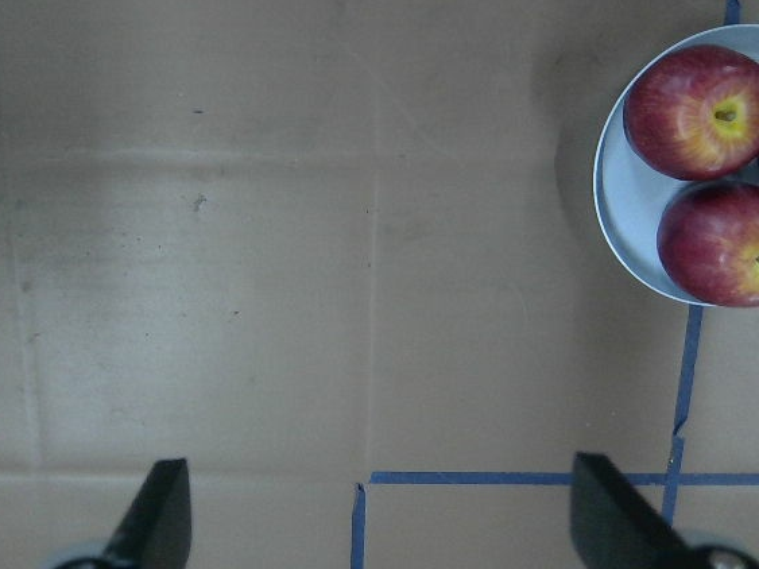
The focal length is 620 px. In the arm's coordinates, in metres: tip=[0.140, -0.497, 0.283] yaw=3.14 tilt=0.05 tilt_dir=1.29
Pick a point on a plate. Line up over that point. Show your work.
Plate: pixel (634, 194)
Going straight down, the gripper lands at: (354, 273)
Error right in the picture ≈ 0.187 m
Error up in the picture ≈ 0.054 m
Picture right, in the arm's axes = (cos(yaw), sin(yaw)) = (cos(3.14), sin(3.14)) = (-1.000, 0.002)
Picture up, in the arm's axes = (-sin(yaw), cos(yaw)) = (-0.002, -1.000)
Move = error right · picture right + error up · picture up = 0.187 · (-1.000, 0.002) + 0.054 · (-0.002, -1.000) = (-0.187, -0.054) m
Target = tip + move = (0.140, -0.497) + (-0.187, -0.054) = (-0.047, -0.551) m
Distance to move = √((-0.187)² + (-0.054)²) = 0.195 m
Lined up before the move (within 0.02 m)? 0.195 ≥ 0.02, so no
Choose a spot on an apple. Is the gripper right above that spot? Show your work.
Apple: pixel (692, 109)
Going straight down, the gripper lands at: (354, 273)
Error right in the picture ≈ 0.187 m
Error up in the picture ≈ 0.105 m
Picture right, in the arm's axes = (cos(yaw), sin(yaw)) = (cos(3.14), sin(3.14)) = (-1.000, 0.002)
Picture up, in the arm's axes = (-sin(yaw), cos(yaw)) = (-0.002, -1.000)
Move = error right · picture right + error up · picture up = 0.187 · (-1.000, 0.002) + 0.105 · (-0.002, -1.000) = (-0.187, -0.105) m
Target = tip + move = (0.140, -0.497) + (-0.187, -0.105) = (-0.047, -0.602) m
Distance to move = √((-0.187)² + (-0.105)²) = 0.214 m
Lined up (within 0.02 m)? 0.214 ≥ 0.02, so no
